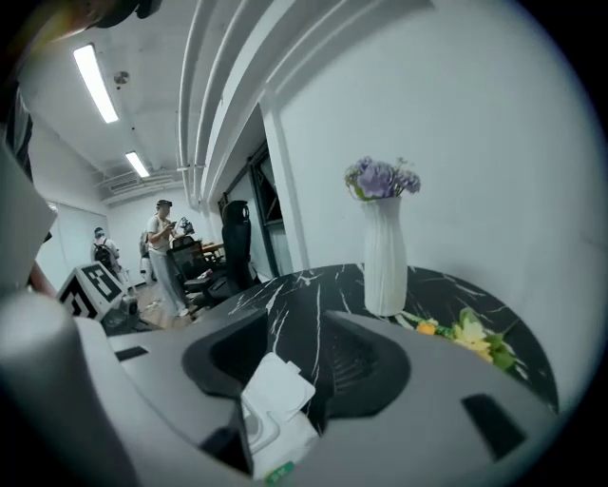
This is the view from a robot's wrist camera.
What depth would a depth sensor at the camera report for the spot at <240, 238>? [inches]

44.4 inches.

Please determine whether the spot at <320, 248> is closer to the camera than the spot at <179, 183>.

Yep.

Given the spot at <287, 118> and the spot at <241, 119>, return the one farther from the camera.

The spot at <241, 119>.

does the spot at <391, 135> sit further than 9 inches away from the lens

Yep.

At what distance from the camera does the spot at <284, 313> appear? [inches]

14.0 inches.

